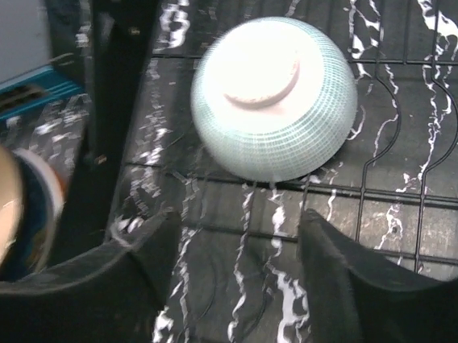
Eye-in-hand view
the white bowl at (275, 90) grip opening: 10.0 centimetres
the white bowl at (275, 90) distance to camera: 18.5 centimetres
